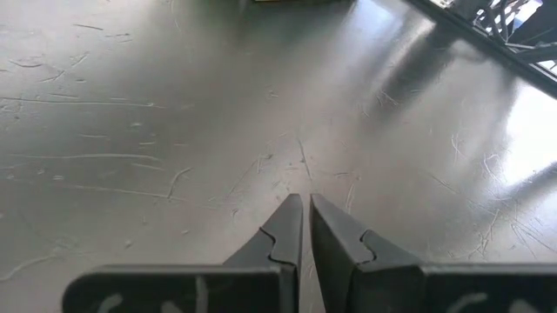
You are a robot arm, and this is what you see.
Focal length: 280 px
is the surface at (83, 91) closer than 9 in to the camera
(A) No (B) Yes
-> (B) Yes
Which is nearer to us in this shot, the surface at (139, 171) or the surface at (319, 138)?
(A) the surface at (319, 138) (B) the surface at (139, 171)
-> (B) the surface at (139, 171)
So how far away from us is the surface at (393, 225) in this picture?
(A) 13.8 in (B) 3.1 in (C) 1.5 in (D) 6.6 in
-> (D) 6.6 in
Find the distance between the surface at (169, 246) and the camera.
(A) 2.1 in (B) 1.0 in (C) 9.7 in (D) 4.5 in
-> (D) 4.5 in
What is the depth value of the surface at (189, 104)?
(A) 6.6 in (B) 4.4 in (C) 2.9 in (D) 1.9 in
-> (A) 6.6 in
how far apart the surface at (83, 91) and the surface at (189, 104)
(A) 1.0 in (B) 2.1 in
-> (B) 2.1 in
